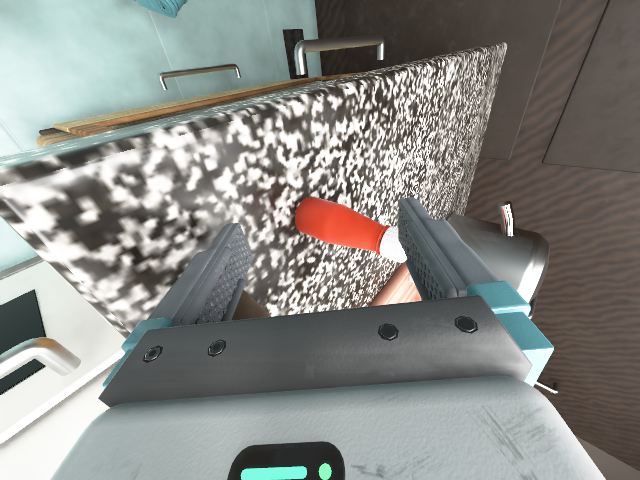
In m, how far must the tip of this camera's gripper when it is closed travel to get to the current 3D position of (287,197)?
0.070

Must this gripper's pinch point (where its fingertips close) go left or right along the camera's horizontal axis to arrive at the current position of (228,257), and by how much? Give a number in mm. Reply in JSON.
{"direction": "left", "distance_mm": 46}

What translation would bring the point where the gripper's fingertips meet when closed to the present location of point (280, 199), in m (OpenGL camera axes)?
(-0.033, 0.028, -0.051)

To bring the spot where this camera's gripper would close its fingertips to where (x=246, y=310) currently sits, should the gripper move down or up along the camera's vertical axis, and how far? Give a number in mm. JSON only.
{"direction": "down", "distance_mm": 49}

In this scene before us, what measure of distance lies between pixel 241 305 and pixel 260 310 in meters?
0.012

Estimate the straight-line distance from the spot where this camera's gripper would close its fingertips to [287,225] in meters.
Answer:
0.073

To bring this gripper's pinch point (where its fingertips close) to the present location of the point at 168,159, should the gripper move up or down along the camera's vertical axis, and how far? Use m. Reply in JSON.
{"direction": "up", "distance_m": 0.038}

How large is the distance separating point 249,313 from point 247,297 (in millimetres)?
22

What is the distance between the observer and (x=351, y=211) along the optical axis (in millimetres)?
201

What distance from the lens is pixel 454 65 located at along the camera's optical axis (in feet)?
1.352

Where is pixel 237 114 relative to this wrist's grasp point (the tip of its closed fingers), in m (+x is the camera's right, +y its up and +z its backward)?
(-0.053, 0.075, -0.006)

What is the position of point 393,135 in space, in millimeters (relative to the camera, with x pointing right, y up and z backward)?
(96, 137, -322)

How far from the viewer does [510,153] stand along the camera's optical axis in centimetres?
98.7

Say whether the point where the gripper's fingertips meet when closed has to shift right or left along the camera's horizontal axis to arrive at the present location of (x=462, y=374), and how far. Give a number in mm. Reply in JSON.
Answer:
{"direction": "right", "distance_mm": 28}

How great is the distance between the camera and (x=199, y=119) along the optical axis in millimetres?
147

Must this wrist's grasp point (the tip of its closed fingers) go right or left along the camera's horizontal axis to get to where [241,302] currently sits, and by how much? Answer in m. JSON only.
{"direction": "left", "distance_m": 0.050}

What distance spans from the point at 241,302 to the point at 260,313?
0.015 m

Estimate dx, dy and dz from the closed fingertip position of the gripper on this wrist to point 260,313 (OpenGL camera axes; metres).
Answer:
(-0.037, -0.051, 0.002)

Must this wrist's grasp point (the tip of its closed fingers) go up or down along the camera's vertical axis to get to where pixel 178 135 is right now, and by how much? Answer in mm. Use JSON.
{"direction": "up", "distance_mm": 52}

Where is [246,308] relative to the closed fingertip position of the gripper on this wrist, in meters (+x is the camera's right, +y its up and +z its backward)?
(-0.045, -0.048, 0.002)
